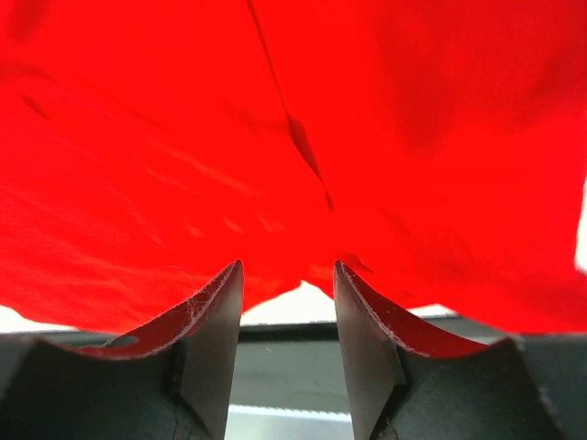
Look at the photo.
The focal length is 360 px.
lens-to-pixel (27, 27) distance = 20.5 centimetres.
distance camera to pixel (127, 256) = 31.5 centimetres.
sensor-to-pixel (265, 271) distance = 27.7 centimetres.
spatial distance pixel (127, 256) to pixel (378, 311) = 27.9 centimetres.
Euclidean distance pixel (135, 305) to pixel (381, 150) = 29.8 centimetres.
